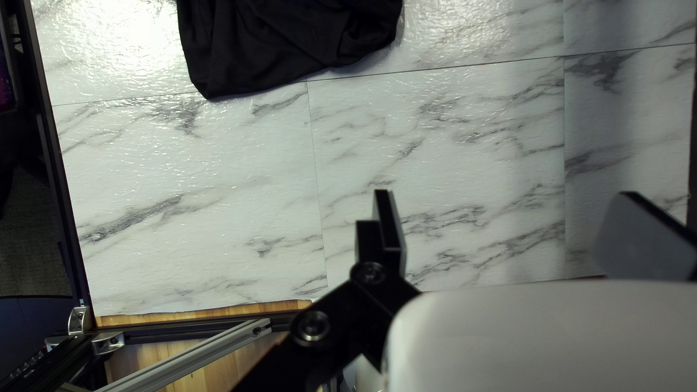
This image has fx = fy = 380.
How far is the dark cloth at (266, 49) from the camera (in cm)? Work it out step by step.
Actual size ~ 22.4 cm
Endpoints: (183, 49), (377, 49)
Size in the image = 377 - 183 = 194 px
Distance from the camera = focal length * actual size / size in the image = 380 * 22.4 / 194 = 43.9 cm
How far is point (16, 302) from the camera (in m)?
0.699
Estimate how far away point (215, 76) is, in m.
0.435
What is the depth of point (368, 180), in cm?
47.3
